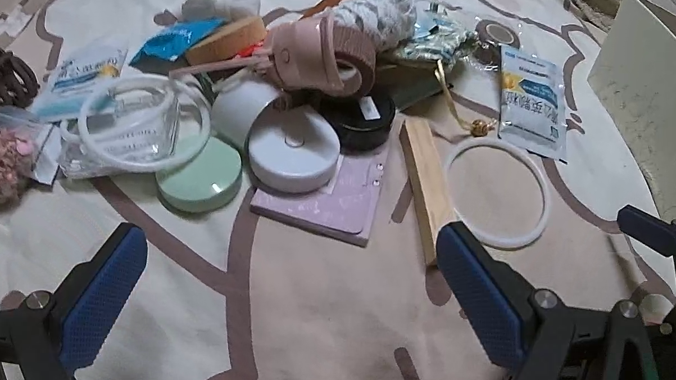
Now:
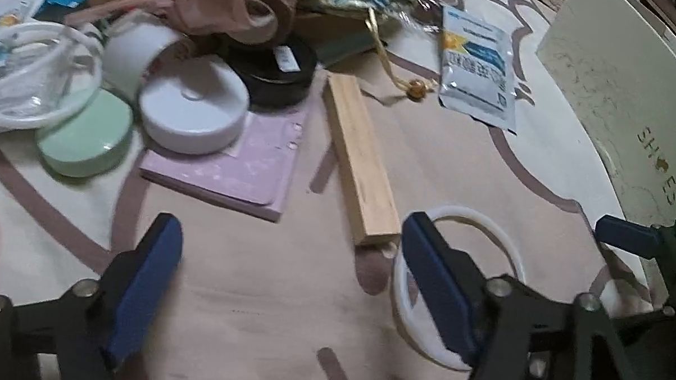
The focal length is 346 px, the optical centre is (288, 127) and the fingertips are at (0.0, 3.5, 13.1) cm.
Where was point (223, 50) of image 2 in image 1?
[315, 102]
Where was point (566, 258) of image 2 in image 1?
[608, 274]
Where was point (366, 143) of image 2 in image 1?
[436, 179]
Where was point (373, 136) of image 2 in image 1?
[443, 173]
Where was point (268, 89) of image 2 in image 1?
[355, 135]
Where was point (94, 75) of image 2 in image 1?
[201, 123]
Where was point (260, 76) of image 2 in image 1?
[348, 124]
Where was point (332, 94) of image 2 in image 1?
[407, 136]
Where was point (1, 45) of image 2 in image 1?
[108, 93]
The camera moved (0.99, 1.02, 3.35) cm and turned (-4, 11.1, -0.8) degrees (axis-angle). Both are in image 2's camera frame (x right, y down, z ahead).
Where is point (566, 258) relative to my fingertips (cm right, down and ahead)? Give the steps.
Same point in image 1: (608, 274)
Lens distortion: too large to triangulate
Depth by eye ≈ 14.3 cm
Right of the camera ≈ 16.3 cm
Down from the camera ≈ 7.7 cm
From the fingertips = (right, down, depth) - fingertips = (16.3, 7.7, 14.3) - (0.0, 3.5, 13.1) = (16.3, 4.2, 1.2) cm
Is that point where the fingertips would close? no
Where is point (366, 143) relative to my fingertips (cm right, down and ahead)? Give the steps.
Same point in image 1: (436, 179)
Lens distortion: too large to triangulate
Depth by eye ≈ 16.2 cm
Right of the camera = (x - centre x) * depth / focal length = (366 - 288) * 16.2 / 346 = 3.7 cm
Down from the camera = (y - centre y) * depth / focal length = (143 - 127) * 16.2 / 346 = 0.7 cm
From the fingertips = (right, down, depth) - fingertips = (3.7, 0.7, 16.2) - (0.0, 3.5, 13.1) = (3.7, -2.8, 3.1) cm
Is that point where the fingertips would close? no
